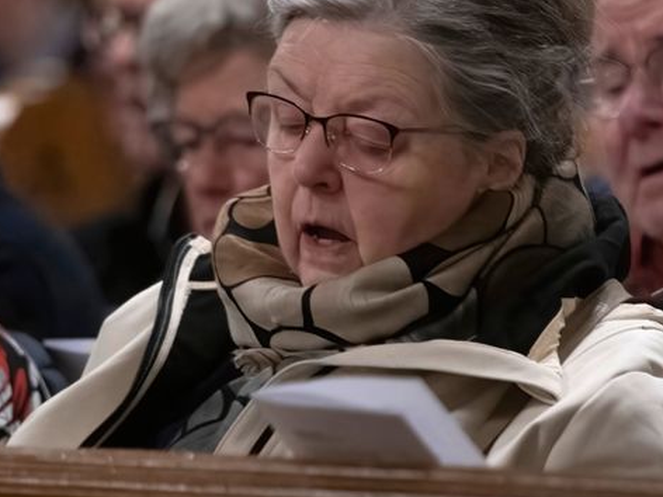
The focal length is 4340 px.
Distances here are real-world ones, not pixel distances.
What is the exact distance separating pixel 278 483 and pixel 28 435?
3.89 feet

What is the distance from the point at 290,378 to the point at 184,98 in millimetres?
2239

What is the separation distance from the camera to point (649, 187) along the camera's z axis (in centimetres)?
594

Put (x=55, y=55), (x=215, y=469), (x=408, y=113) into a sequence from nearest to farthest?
1. (x=215, y=469)
2. (x=408, y=113)
3. (x=55, y=55)

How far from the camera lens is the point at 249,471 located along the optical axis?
380 cm

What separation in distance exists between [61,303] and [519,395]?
7.98ft

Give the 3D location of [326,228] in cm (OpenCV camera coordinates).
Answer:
(-1, -2, 468)

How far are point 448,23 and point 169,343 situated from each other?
612mm

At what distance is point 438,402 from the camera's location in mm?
4189

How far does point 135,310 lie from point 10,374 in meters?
0.25

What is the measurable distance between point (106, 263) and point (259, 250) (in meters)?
3.46

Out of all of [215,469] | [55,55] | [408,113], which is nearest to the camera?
[215,469]

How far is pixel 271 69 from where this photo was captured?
15.6ft

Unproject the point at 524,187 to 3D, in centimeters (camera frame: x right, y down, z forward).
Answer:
(21, -7, 472)

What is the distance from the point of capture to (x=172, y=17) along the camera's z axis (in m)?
6.80

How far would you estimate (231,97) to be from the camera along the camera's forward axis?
6667 mm

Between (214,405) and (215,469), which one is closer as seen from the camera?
(215,469)

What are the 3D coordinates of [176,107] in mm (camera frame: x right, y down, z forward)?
(-243, -221, 6793)

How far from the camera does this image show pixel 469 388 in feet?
14.7

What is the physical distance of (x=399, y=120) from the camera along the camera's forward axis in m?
4.58

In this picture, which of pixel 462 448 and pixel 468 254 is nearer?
pixel 462 448

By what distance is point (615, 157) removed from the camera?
20.0 ft

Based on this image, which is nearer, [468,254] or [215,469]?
[215,469]
